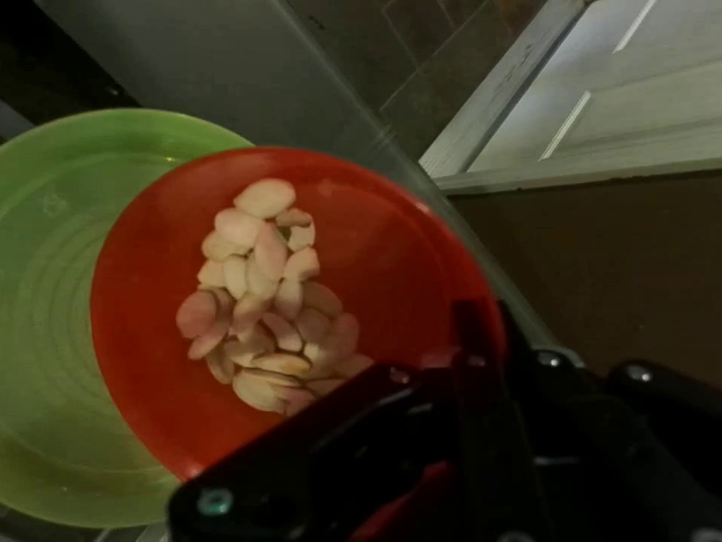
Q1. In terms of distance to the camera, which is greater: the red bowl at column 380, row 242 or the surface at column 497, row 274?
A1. I think the surface at column 497, row 274.

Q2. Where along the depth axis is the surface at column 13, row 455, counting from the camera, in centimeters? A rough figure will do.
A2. That's 24 centimeters.

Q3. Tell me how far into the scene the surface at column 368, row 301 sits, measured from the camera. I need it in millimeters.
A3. It's about 185 millimeters away.

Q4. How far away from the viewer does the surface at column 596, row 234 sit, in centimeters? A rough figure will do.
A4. Roughly 77 centimeters.

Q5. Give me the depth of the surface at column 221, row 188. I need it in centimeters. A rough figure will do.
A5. Depth: 18 centimeters.

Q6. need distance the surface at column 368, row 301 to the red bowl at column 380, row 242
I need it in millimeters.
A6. 21 millimeters

